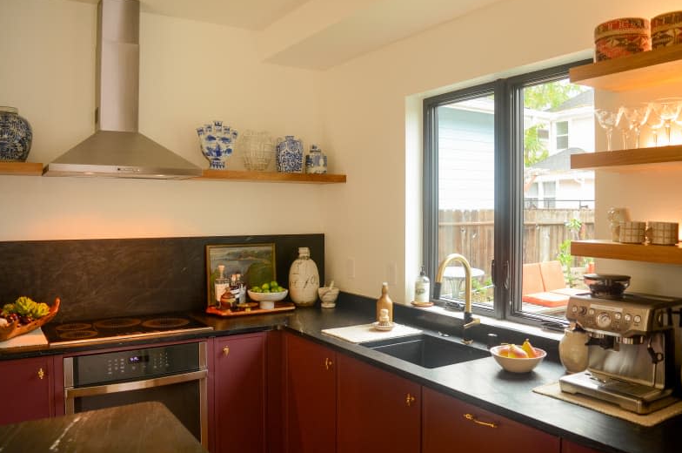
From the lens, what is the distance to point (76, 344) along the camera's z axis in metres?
2.56

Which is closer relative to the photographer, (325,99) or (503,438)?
(503,438)

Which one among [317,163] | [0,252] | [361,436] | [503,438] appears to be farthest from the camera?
[317,163]

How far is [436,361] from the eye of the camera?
2732 millimetres

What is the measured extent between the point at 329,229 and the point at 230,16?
145 cm

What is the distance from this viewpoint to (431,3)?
2.54 metres

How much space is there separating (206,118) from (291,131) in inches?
22.8

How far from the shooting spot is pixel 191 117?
3406 mm

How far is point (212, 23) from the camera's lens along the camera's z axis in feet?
11.3

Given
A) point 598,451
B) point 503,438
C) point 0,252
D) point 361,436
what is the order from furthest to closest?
point 0,252 → point 361,436 → point 503,438 → point 598,451

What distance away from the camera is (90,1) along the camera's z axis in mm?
3068

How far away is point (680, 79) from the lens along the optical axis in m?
1.87

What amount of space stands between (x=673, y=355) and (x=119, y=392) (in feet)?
7.38

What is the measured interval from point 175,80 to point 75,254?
1.14 meters

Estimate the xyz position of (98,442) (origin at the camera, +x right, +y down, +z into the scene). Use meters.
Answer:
(-0.64, 0.57, 1.53)

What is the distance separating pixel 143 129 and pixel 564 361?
250 cm

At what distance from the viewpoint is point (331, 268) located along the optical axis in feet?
12.5

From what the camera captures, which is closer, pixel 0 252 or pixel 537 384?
pixel 537 384

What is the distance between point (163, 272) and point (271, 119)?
117 centimetres

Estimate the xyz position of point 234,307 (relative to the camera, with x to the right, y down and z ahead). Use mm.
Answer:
(-610, 465, 3287)

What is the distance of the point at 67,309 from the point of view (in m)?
3.04

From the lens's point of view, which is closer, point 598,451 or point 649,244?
point 598,451

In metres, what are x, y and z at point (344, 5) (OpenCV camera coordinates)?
(0.01, -1.06, 2.75)
